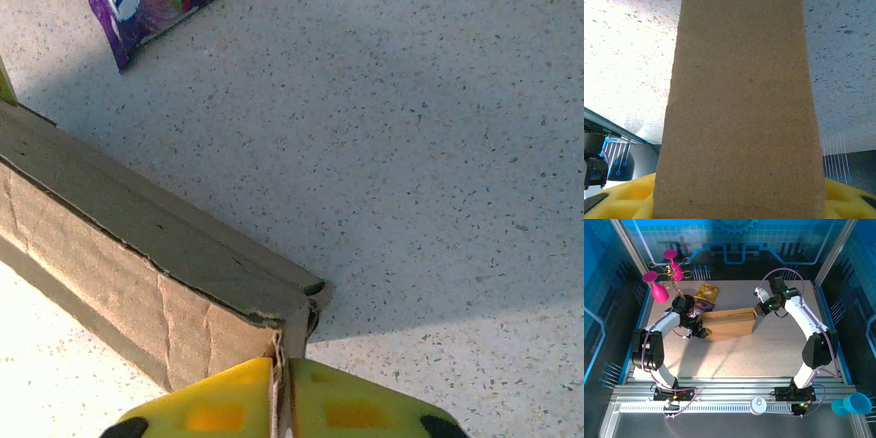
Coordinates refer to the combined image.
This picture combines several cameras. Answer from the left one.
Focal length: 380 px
In its own camera frame, must the tool tip rise or drop to point straight at the purple packet at 143,19?
=> up
what's the side-to-side gap from the fingers to the purple packet at 143,19
A rough figure will do. Spell it out.
=> five inches to the left
how far ahead along the gripper direction is the purple packet at 143,19
A rough figure will do. Spell it out.
=> twelve inches
